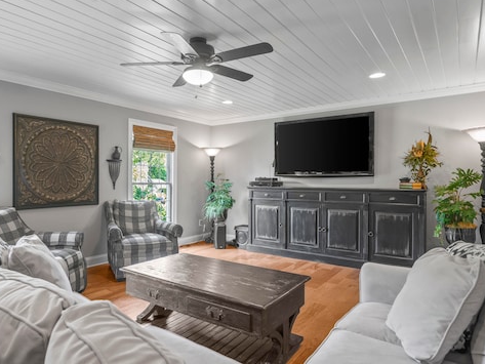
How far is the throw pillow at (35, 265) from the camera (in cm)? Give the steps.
Endpoints: (6, 263), (72, 288)
Actual size: about 30.2 cm
Size in the image = sqrt((72 - 6)^2 + (288 - 263)^2) = 71 px
Focal length: about 340 px
Depth = focal length * actual size / size in the image = 340 * 30.2 / 71 = 144.6 cm
